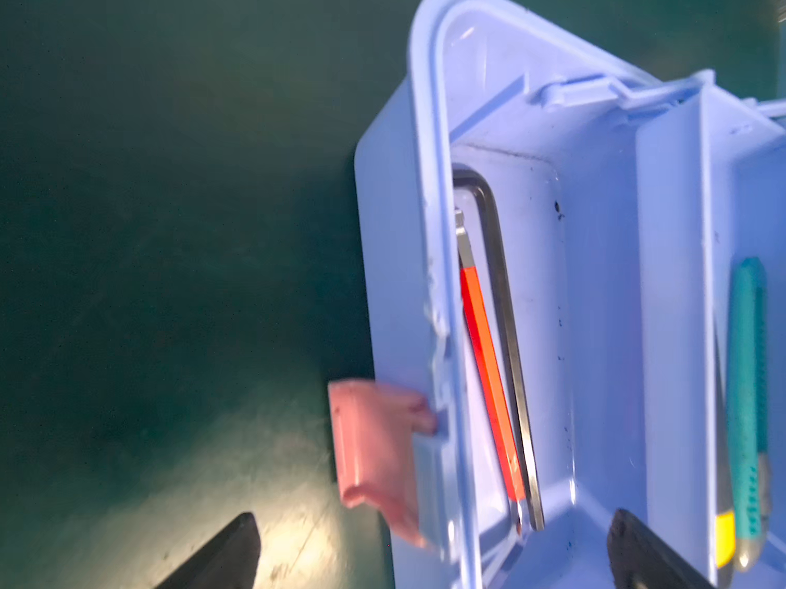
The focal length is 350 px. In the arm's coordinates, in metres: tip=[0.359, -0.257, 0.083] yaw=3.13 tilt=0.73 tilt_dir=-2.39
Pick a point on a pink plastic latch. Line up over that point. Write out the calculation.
Pink plastic latch: at (373, 446)
Spot straight below the gripper: (409, 503)
Error right in the image ~ 0.004 m
Error up in the image ~ 0.006 m
Image right, in the arm's axes = (cos(yaw), sin(yaw)) = (cos(3.13), sin(3.13)) = (-1.000, 0.012)
Image up, in the arm's axes = (-sin(yaw), cos(yaw)) = (-0.012, -1.000)
Move = error right * image right + error up * image up = 0.004 * (-1.000, 0.012) + 0.006 * (-0.012, -1.000) = (-0.004, -0.006) m
Goal = tip + move = (0.359, -0.257) + (-0.004, -0.006) = (0.355, -0.263) m
Distance to move = sqrt((-0.004)**2 + (-0.006)**2) = 0.007 m
Lined up already (within 0.02 m)? 0.007 < 0.02, so yes
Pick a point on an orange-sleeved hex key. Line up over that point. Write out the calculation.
Orange-sleeved hex key: at (493, 386)
Spot straight below the gripper: (409, 503)
Error right in the image ~ 0.077 m
Error up in the image ~ 0.019 m
Image right, in the arm's axes = (cos(yaw), sin(yaw)) = (cos(3.13), sin(3.13)) = (-1.000, 0.012)
Image up, in the arm's axes = (-sin(yaw), cos(yaw)) = (-0.012, -1.000)
Move = error right * image right + error up * image up = 0.077 * (-1.000, 0.012) + 0.019 * (-0.012, -1.000) = (-0.077, -0.018) m
Goal = tip + move = (0.359, -0.257) + (-0.077, -0.018) = (0.282, -0.275) m
Distance to move = sqrt((-0.077)**2 + (-0.018)**2) = 0.079 m
Lined up already (within 0.02 m)? 0.079 >= 0.02, so no
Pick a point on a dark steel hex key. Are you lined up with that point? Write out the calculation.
Dark steel hex key: at (508, 333)
Spot straight below the gripper: (409, 503)
Error right in the image ~ 0.089 m
Error up in the image ~ 0.045 m
Image right, in the arm's axes = (cos(yaw), sin(yaw)) = (cos(3.13), sin(3.13)) = (-1.000, 0.012)
Image up, in the arm's axes = (-sin(yaw), cos(yaw)) = (-0.012, -1.000)
Move = error right * image right + error up * image up = 0.089 * (-1.000, 0.012) + 0.045 * (-0.012, -1.000) = (-0.090, -0.044) m
Goal = tip + move = (0.359, -0.257) + (-0.090, -0.044) = (0.269, -0.301) m
Distance to move = sqrt((-0.090)**2 + (-0.044)**2) = 0.100 m
Lined up (within 0.02 m)? 0.100 >= 0.02, so no
